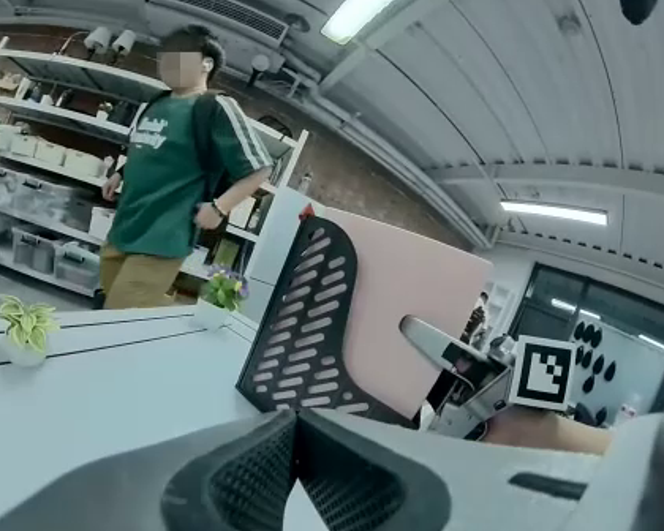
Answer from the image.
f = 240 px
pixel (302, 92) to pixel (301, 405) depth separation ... 6.6 feet
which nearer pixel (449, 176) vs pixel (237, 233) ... Pixel (237, 233)
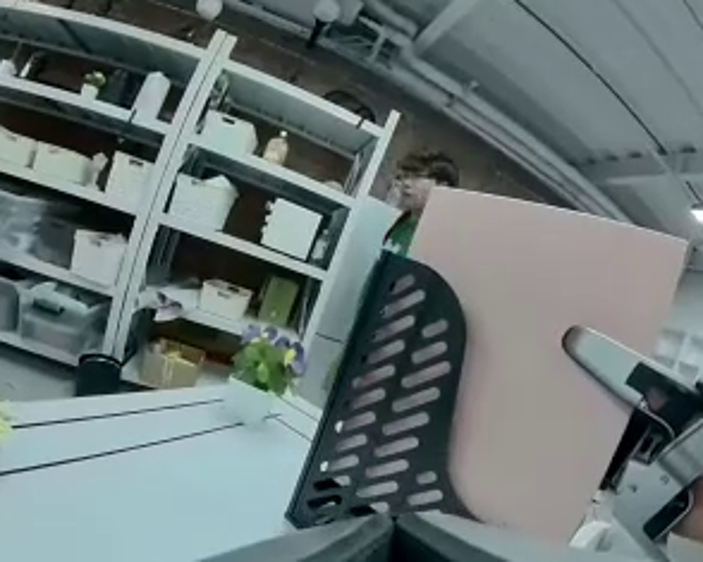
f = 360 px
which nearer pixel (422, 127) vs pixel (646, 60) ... Pixel (646, 60)
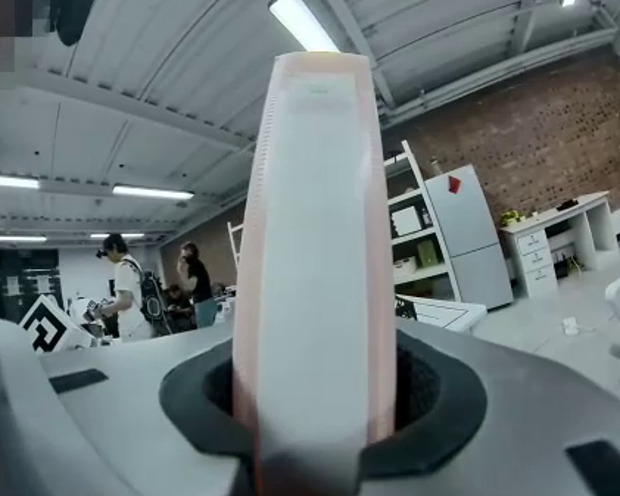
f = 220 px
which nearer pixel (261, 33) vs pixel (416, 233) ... Pixel (261, 33)
